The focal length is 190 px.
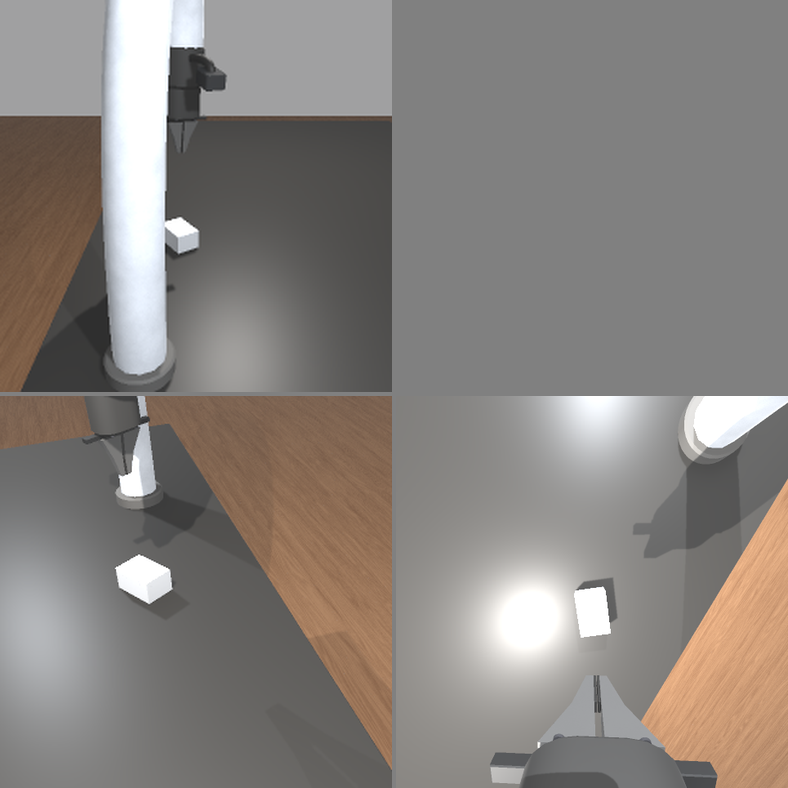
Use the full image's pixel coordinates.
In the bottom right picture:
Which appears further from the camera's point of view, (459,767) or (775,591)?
(775,591)

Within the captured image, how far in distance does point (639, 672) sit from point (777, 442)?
0.41 meters

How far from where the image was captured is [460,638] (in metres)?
0.32

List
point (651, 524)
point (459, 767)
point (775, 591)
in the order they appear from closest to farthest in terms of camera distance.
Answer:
point (651, 524)
point (459, 767)
point (775, 591)

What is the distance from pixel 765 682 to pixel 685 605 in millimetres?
1419

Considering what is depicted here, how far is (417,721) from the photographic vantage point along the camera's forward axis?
35.1 centimetres

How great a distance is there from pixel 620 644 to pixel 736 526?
261 millimetres

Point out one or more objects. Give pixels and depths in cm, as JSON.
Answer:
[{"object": "box", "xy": [592, 611], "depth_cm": 28.7}]

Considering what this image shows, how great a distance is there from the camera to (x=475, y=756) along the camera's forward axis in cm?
37.4

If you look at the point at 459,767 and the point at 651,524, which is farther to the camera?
the point at 459,767

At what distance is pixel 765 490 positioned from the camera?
0.30m

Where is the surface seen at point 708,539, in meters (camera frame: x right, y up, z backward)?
(0.180, 0.081, -0.311)

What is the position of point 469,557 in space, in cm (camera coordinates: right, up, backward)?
(-19.8, 5.6, -29.6)

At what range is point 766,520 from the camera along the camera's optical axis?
1.06 meters

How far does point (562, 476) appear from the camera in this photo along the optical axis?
0.919 ft

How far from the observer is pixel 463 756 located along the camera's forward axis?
0.37m

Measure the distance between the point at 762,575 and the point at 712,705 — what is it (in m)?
0.85

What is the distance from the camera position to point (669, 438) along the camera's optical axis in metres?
0.28
